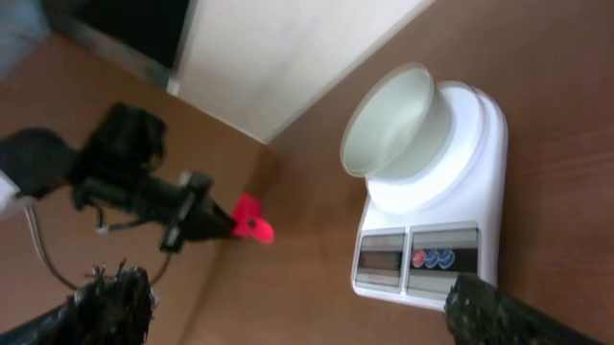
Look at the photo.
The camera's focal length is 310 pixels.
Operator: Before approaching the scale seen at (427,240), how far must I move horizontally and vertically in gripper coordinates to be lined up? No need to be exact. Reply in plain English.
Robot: Move 0.11 meters to the right and 0.09 meters down.
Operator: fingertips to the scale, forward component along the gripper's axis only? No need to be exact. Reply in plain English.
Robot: Around 0.15 meters to go.
